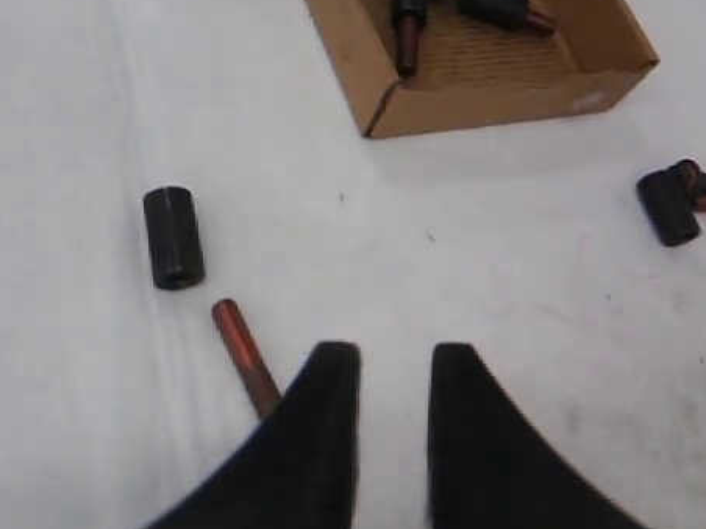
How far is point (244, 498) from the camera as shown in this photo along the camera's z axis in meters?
0.077

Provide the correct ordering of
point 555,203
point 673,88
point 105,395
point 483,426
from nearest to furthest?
1. point 483,426
2. point 105,395
3. point 555,203
4. point 673,88

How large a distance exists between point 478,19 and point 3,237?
0.255 m

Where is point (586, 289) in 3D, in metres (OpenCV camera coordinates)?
(0.104, 0.011, 0.342)

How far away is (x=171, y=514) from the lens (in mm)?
75

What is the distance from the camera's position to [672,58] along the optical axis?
0.439 m

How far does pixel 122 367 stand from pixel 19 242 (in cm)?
5.7

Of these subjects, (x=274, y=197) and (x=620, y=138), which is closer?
(x=274, y=197)

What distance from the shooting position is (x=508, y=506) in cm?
7.5

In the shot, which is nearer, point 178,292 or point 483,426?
point 483,426

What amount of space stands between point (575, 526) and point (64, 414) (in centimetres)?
21.5

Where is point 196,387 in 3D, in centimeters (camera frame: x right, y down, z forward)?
(-5.3, 4.1, 27.0)

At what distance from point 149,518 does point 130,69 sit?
17.4cm

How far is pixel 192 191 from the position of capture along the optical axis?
30.2 cm

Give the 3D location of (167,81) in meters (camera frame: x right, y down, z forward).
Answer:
(-0.077, -0.076, 0.321)

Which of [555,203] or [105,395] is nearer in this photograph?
[105,395]

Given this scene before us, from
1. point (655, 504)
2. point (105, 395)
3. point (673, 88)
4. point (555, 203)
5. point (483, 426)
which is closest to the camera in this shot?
point (483, 426)

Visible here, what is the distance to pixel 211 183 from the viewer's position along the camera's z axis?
30.6 centimetres

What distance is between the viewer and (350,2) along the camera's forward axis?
322 mm

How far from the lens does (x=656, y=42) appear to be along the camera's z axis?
44.1cm

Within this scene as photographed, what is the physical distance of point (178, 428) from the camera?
0.263 meters

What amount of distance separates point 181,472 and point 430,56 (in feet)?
0.737
